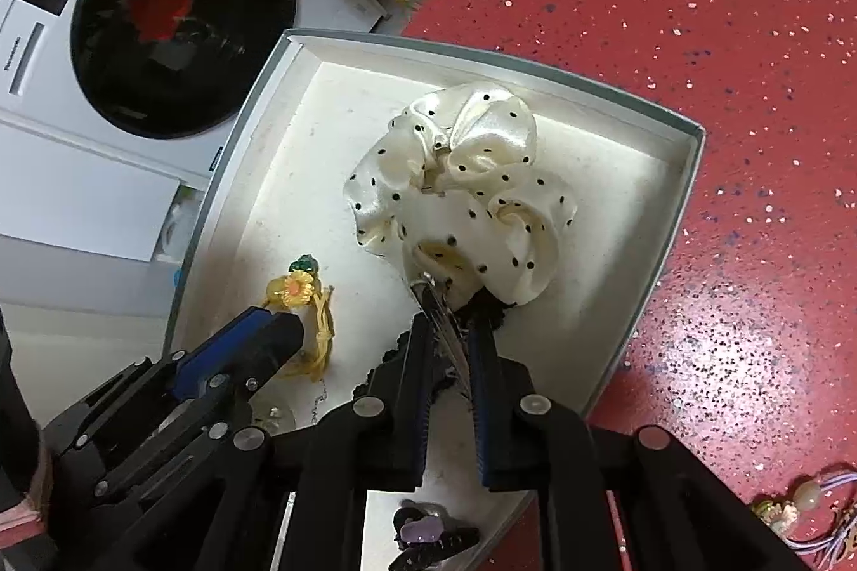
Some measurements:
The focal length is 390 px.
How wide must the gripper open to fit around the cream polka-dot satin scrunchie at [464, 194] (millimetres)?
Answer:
77 mm
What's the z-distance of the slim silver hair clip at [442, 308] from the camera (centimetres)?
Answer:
12.6 cm
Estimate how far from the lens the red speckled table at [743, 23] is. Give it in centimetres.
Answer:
12.2 cm
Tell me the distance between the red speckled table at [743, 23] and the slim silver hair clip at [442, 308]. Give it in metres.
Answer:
0.185 m
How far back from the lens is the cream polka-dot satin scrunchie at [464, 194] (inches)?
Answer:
4.4 in
